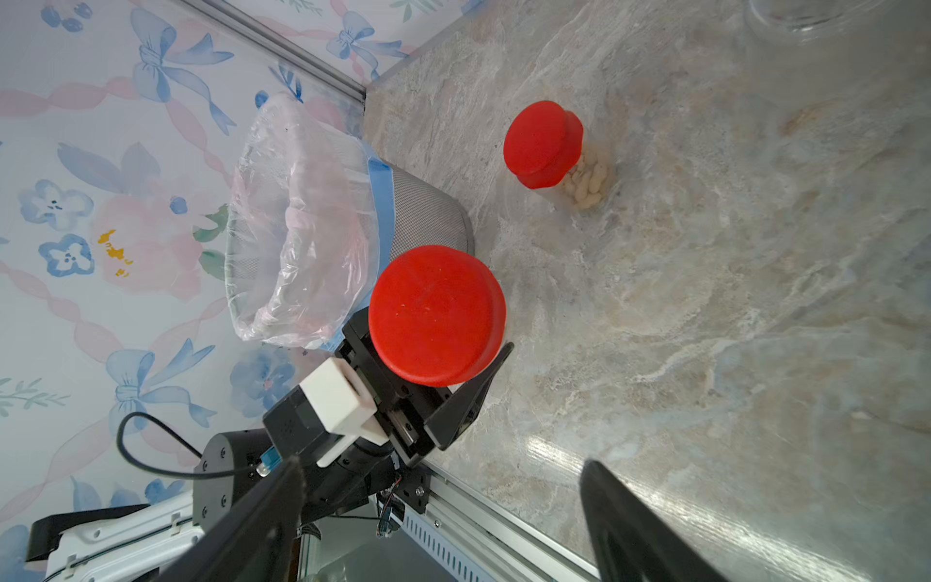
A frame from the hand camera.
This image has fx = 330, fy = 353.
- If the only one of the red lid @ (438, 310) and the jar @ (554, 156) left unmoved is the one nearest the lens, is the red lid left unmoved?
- Yes.
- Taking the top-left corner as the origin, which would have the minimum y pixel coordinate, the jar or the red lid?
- The jar.
